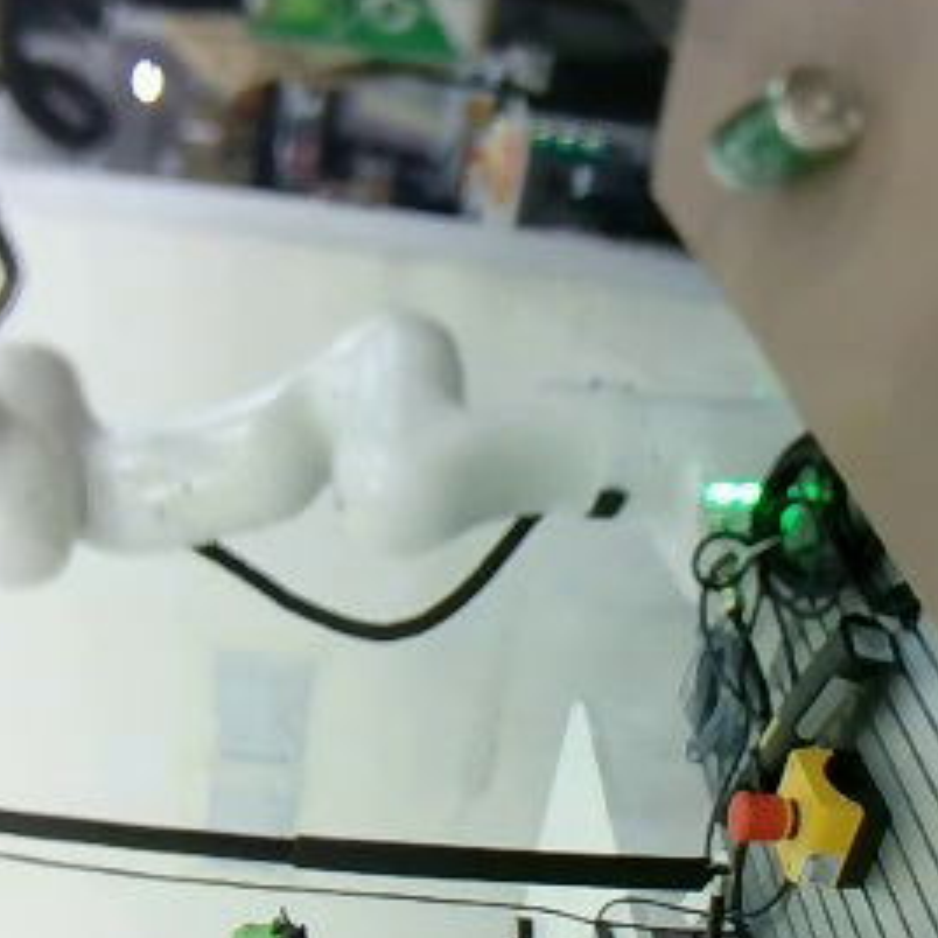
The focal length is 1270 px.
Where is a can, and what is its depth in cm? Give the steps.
Pixel: (796, 127)
Edges: (760, 96), (811, 172)
Span in pixels = √((811 − 760)² + (172 − 96)²) = 92 px
True span ≈ 5.4 cm
Distance from the camera = focal length × true span ÷ span in pixels = 1270 × 5.4 ÷ 92 = 74.5 cm
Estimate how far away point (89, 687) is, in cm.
209.0
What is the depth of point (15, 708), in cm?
208.4
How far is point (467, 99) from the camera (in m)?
1.90
